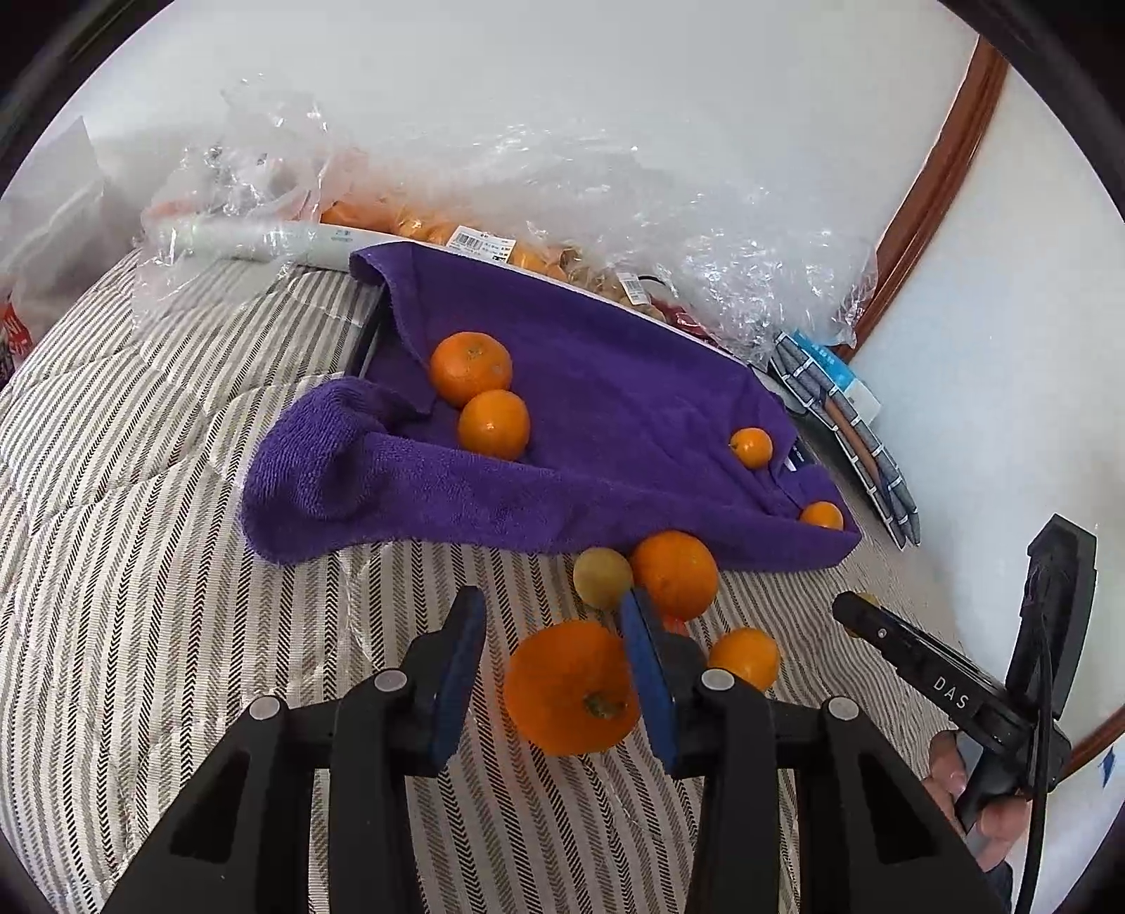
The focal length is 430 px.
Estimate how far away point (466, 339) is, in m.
0.196
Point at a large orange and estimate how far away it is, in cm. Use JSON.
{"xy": [568, 683], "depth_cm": 10.8}
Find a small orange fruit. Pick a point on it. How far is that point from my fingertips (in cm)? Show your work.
Where the fingertips would meet: at (554, 600), depth ~ 13.1 cm
Small orange fruit: at (493, 427), depth ~ 17.5 cm
Forward = object depth - fingertip depth = 17.5 - 13.1 = 4.4 cm
Right of the fingertips ~ -2.5 cm
Down from the fingertips ~ -6.0 cm
Total distance = sqrt(forward**2 + right**2 + down**2) = sqrt(4.4**2 + (-2.5)**2 + (-6.0)**2) = 7.8 cm
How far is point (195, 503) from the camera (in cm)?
12.0
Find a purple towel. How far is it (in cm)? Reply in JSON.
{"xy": [634, 408], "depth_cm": 27.8}
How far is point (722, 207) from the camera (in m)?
0.373
